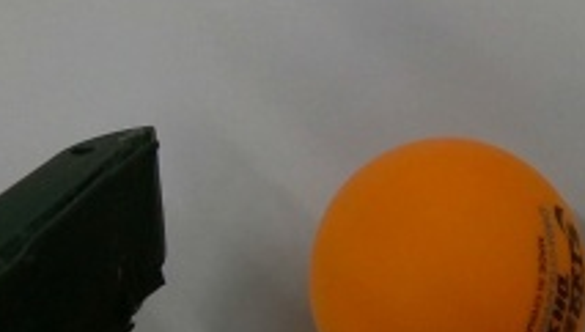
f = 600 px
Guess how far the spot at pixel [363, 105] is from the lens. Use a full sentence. Along the camera's viewing axis, the spot at pixel [363, 105] is 12.1 centimetres out.
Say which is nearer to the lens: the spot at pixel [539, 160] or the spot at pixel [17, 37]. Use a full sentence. Between the spot at pixel [539, 160] and the spot at pixel [17, 37], the one closer to the camera is the spot at pixel [539, 160].
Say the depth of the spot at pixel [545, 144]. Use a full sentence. In camera coordinates, the spot at pixel [545, 144] has a depth of 11.1 centimetres.
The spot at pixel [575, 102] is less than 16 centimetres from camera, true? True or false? true
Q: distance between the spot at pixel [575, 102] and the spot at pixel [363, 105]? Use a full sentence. In the real scene, the spot at pixel [575, 102] and the spot at pixel [363, 105] are separated by 4.3 centimetres, point to point.
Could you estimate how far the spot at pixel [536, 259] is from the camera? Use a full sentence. In camera coordinates, the spot at pixel [536, 259] has a depth of 7.3 centimetres.
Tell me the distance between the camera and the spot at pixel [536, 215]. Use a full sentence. Along the camera's viewing axis, the spot at pixel [536, 215] is 7.5 centimetres out.
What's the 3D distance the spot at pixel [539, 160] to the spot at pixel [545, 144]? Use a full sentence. The spot at pixel [545, 144] lies at a distance from the spot at pixel [539, 160] of about 0.4 centimetres.
